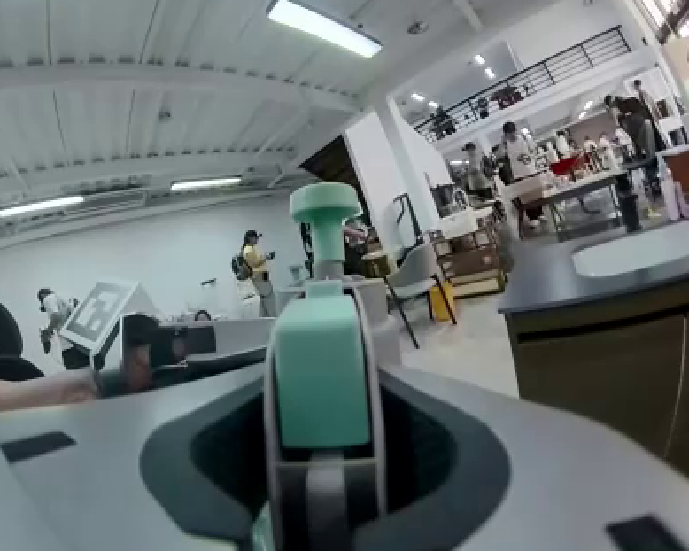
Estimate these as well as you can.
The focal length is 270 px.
**Given the spot at (x=153, y=112) and the spot at (x=245, y=199), return the one closer to the camera.**
It's the spot at (x=153, y=112).

**The spot at (x=82, y=160) is how far from the camera? In m, please.**
Roughly 2.17 m from the viewpoint.

**Of the two, the spot at (x=385, y=45) and the spot at (x=116, y=112), which is closest to the camera?**
The spot at (x=116, y=112), it seems.

**how far away is the spot at (x=197, y=273) from the camera in this shot
In m, please.**
About 4.52 m from the camera.

**Can you tell how far the spot at (x=440, y=170) is from the camera? In m, please.**
Estimated at 6.07 m.

